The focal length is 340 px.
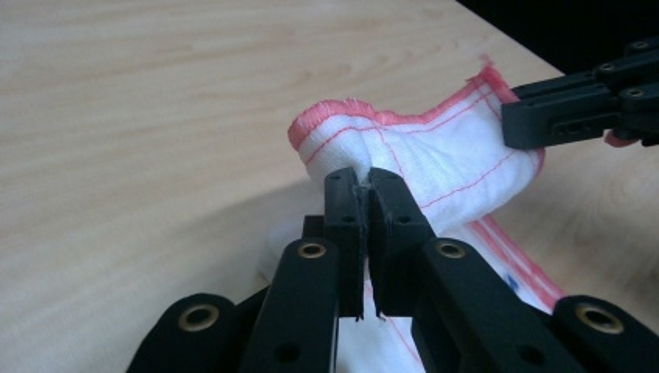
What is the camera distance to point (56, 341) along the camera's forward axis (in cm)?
12.9

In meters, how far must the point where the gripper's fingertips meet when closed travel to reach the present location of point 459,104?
0.078

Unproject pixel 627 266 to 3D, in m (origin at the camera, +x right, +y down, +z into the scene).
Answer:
(0.202, 0.054, 0.225)

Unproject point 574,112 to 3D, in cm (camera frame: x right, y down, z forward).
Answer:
(10.0, -3.0, 13.5)

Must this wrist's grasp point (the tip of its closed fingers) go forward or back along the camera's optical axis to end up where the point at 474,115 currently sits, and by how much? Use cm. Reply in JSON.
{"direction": "forward", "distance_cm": 4.2}

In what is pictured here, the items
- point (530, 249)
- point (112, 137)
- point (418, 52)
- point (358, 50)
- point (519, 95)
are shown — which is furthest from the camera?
point (418, 52)

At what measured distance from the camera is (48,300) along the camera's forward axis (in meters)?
0.136

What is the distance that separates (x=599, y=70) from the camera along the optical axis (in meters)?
0.149

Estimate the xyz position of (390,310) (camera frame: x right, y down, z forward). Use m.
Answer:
(0.015, 0.030, 0.080)

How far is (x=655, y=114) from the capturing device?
127 mm

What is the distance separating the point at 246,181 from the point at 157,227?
0.174 ft

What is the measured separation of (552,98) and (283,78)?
0.611 ft

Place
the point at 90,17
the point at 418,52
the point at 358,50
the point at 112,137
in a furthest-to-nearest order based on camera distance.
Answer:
the point at 418,52 > the point at 358,50 > the point at 90,17 > the point at 112,137

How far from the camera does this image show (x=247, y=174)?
0.199m

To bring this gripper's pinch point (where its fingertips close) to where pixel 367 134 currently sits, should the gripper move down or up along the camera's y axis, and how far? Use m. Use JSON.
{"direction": "up", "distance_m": 0.024}

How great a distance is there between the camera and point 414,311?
7.8 cm

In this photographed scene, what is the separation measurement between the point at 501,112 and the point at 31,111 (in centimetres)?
25.3

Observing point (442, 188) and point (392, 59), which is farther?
point (392, 59)

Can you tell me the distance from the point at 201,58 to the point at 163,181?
0.122 meters

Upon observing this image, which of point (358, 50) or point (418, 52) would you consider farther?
point (418, 52)

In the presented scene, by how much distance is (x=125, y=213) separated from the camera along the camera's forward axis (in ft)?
0.546

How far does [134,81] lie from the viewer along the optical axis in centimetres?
22.5

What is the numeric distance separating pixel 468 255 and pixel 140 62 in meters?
0.257

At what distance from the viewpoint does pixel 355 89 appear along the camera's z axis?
0.279 meters

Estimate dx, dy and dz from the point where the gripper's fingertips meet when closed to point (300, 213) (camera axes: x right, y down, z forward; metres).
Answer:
(-0.026, 0.009, 0.078)

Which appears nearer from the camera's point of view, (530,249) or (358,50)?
(530,249)

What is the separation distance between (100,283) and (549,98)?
209 mm
